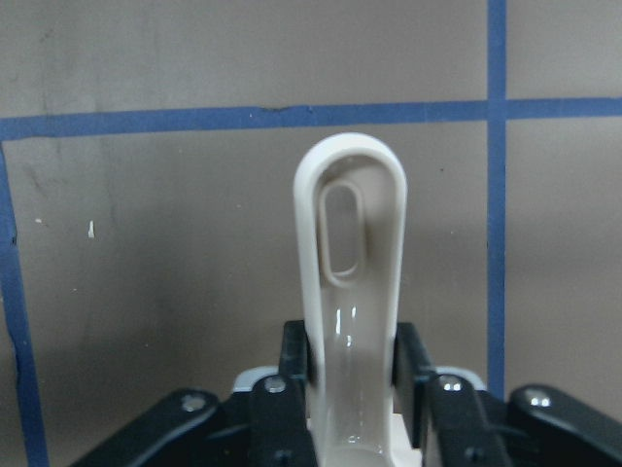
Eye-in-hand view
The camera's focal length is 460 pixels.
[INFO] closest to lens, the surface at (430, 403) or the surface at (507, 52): the surface at (430, 403)
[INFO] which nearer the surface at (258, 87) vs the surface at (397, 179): the surface at (397, 179)
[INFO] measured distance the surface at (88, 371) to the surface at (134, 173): 98 mm
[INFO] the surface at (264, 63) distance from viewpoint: 211 mm
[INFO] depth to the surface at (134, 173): 211 mm
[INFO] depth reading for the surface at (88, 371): 219 mm
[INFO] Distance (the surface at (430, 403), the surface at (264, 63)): 167 mm
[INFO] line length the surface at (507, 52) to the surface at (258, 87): 124 mm
